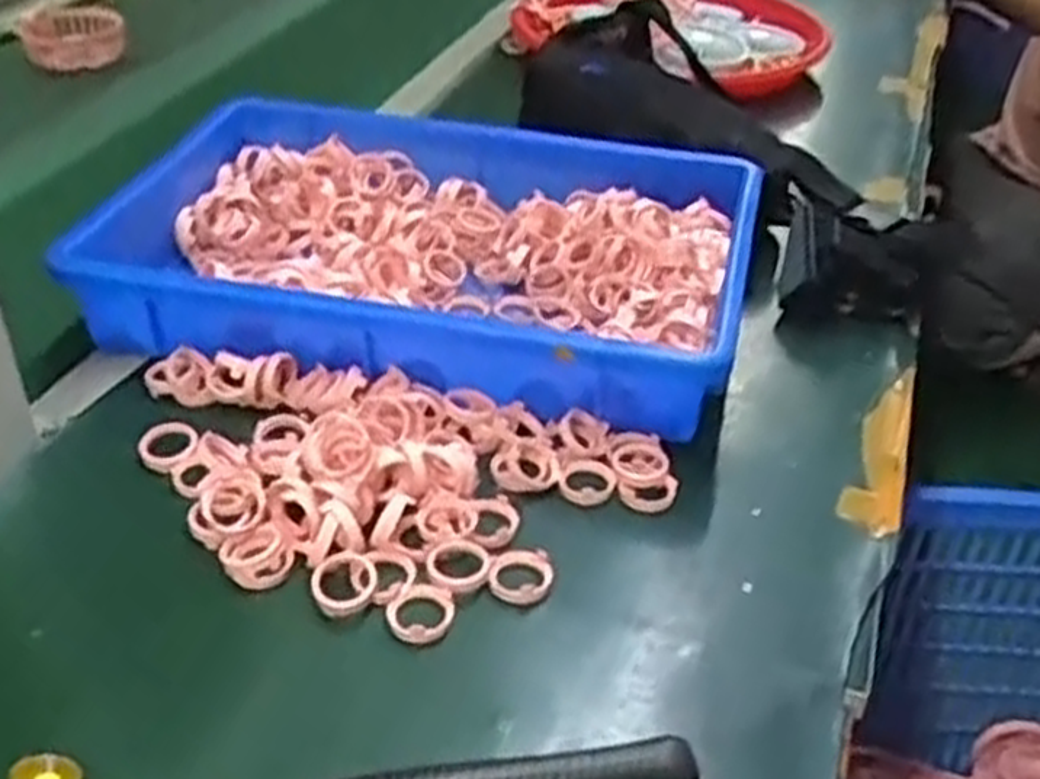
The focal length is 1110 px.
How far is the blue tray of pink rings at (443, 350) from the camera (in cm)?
66.8
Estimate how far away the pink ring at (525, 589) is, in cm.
49.4
